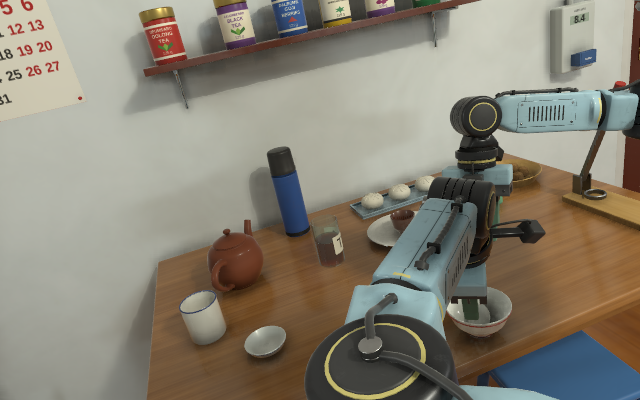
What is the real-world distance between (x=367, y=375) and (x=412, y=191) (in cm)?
120.3

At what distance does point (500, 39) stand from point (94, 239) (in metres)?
1.457

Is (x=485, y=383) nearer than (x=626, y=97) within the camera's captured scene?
No

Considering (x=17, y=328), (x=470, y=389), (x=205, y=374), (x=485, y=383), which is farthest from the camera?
(x=17, y=328)

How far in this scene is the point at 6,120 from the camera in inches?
44.05

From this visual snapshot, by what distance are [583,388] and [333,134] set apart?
943 mm

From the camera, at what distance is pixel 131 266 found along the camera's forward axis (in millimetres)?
1333

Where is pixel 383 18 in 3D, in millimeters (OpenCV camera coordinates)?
(172, -492, 1173)

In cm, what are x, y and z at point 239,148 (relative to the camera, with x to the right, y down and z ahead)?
(-24.6, -15.7, 132.3)

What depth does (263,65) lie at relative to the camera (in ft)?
4.167

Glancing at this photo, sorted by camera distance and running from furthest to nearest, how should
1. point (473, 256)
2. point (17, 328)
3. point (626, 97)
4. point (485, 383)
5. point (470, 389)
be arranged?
point (17, 328), point (485, 383), point (626, 97), point (473, 256), point (470, 389)

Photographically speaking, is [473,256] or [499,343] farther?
[499,343]

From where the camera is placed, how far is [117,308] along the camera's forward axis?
1.360 metres

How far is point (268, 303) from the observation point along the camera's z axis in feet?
3.294

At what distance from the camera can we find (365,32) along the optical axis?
1.331m

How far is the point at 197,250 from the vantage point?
1.347 metres

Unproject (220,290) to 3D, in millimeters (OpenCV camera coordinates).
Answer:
(-231, 210, 1005)

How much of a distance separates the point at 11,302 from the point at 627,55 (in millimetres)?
2285

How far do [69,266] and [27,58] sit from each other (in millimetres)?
583

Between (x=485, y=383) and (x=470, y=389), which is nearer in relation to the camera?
(x=470, y=389)

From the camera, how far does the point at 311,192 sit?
4.724 ft

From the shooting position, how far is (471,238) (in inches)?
18.31

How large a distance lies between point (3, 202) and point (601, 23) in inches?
80.29
